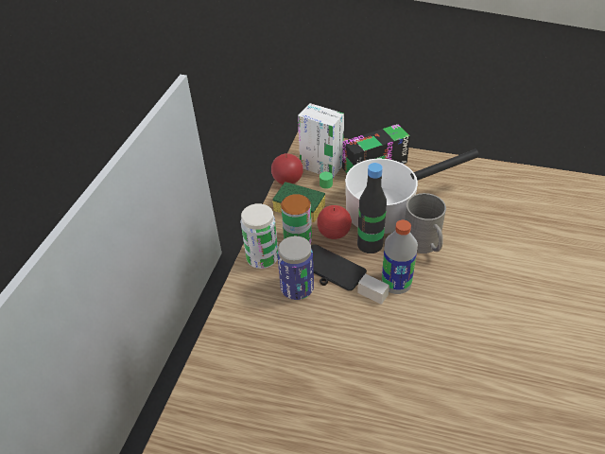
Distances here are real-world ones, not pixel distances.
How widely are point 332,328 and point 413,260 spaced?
0.716ft

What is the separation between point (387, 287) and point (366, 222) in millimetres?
150

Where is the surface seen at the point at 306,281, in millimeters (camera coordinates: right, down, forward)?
(9, 113, 1216)

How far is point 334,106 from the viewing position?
287.0 centimetres

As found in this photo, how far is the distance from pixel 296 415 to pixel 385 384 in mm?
178

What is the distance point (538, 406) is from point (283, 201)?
0.66m

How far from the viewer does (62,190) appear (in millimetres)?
2487

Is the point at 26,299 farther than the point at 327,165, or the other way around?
the point at 327,165

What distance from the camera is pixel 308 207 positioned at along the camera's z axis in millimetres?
1283

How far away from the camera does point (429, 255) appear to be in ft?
4.36

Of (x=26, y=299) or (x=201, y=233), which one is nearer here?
(x=26, y=299)

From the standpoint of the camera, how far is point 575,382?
1088 mm

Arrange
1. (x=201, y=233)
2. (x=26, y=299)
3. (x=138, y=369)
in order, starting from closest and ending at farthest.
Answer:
(x=26, y=299) → (x=138, y=369) → (x=201, y=233)

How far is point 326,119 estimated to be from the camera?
143.5 cm

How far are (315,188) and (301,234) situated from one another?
8.93 inches

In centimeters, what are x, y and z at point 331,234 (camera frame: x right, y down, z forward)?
(6.6, 1.6, 133.7)

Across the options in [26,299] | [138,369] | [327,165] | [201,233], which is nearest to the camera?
[26,299]

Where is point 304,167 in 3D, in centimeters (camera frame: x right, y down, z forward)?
(0.7, -15.8, 156.0)

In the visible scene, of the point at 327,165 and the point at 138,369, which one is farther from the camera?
the point at 138,369

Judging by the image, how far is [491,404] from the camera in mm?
1065

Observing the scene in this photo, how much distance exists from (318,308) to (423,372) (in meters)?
0.26

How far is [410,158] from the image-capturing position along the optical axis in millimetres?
1583

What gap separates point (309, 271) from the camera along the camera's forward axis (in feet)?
3.95
